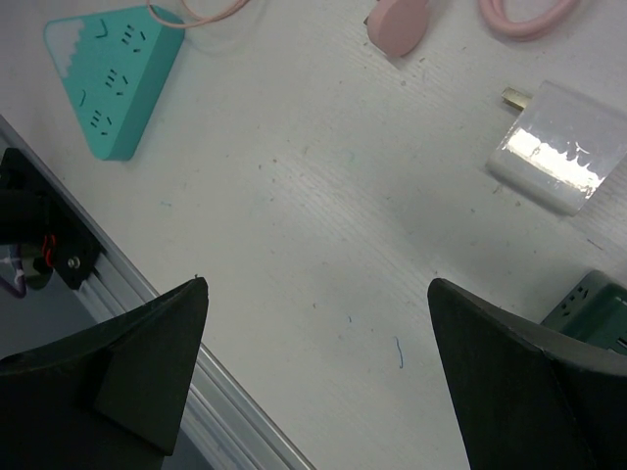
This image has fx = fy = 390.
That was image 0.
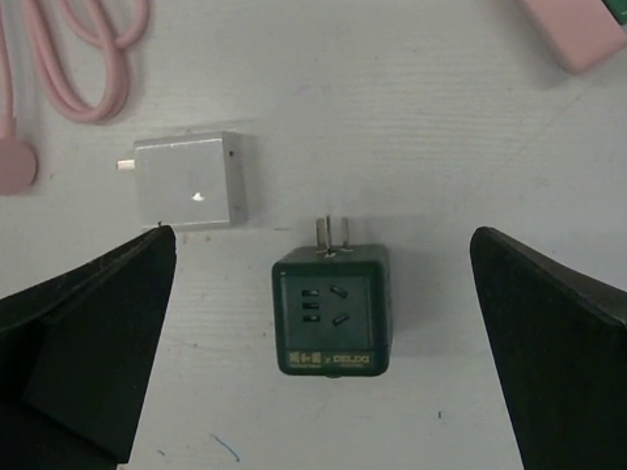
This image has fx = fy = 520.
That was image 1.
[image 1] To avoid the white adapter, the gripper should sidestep right.
